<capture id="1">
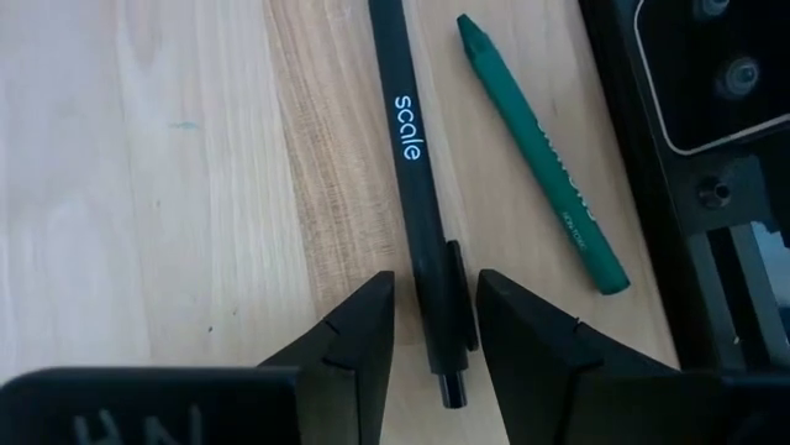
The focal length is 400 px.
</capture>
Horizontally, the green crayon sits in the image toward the right.
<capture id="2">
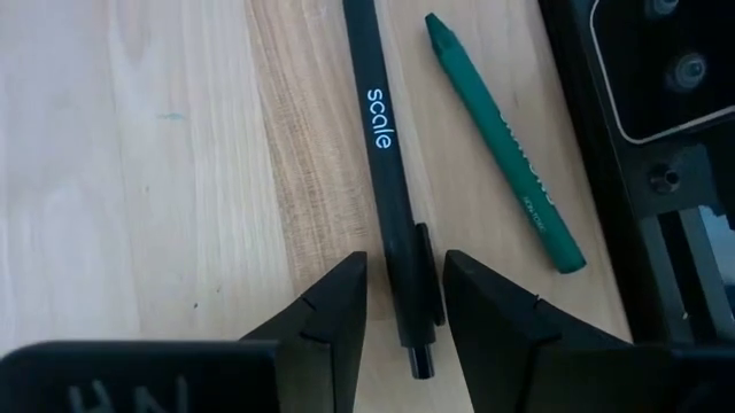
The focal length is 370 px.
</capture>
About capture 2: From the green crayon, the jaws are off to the left as seen in the photo.
